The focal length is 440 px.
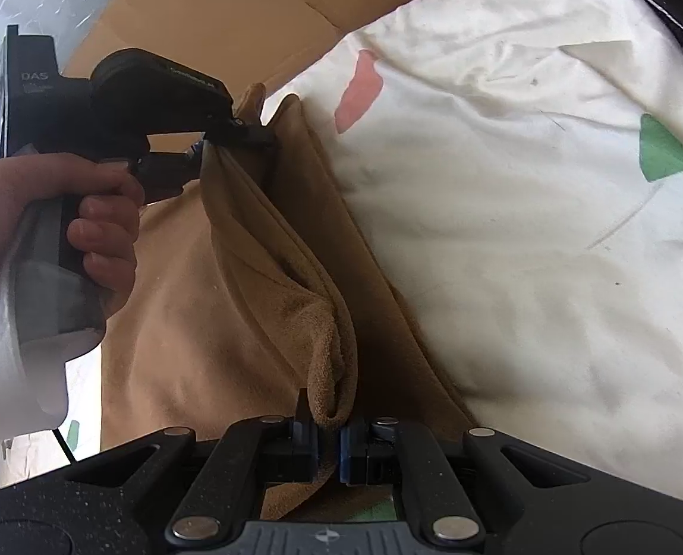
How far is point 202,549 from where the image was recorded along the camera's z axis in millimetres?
49

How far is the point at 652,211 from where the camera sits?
131 millimetres

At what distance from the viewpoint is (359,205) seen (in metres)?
0.26

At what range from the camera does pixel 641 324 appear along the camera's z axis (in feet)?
0.41

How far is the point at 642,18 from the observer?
6.35 inches

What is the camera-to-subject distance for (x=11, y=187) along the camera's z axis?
13.6 cm

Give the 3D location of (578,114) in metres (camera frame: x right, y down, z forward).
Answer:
(0.109, -0.075, 0.172)

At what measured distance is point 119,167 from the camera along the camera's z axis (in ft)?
0.62

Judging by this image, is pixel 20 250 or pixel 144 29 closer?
pixel 20 250

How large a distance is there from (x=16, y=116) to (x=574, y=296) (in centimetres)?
24.8

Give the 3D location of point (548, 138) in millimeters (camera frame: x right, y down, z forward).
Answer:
(95, -64, 179)

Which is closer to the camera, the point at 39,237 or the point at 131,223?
the point at 39,237

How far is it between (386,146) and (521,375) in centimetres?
16.9

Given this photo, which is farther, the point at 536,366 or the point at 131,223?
the point at 131,223

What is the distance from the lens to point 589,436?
12.5 cm

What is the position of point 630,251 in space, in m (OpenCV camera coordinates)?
(0.106, -0.010, 0.137)

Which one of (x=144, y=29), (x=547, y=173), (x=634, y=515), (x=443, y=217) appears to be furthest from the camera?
(x=144, y=29)

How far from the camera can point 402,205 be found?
0.774 feet

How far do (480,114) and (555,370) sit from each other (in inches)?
5.50

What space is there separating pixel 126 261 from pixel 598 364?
0.20m

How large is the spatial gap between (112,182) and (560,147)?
204 millimetres

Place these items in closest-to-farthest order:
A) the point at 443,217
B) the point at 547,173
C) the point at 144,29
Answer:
1. the point at 547,173
2. the point at 443,217
3. the point at 144,29

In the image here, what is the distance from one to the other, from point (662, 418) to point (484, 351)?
0.252 feet
